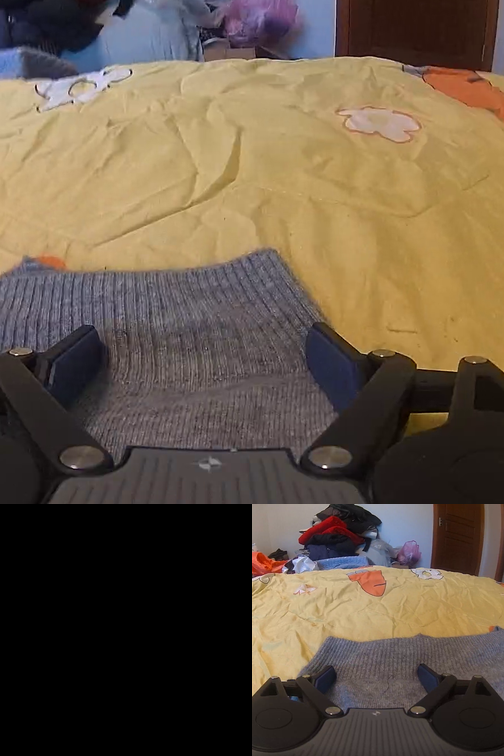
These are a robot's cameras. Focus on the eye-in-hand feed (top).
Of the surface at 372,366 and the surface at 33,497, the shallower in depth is the surface at 33,497.
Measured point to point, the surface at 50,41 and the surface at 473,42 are 202.9 centimeters apart.
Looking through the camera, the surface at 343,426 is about 7.0 centimeters away.
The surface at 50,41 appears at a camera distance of 121.7 centimeters.
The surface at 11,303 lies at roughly 16.0 centimeters from the camera.
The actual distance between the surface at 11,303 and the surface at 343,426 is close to 15.0 centimeters.
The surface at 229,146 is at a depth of 27.1 centimeters.
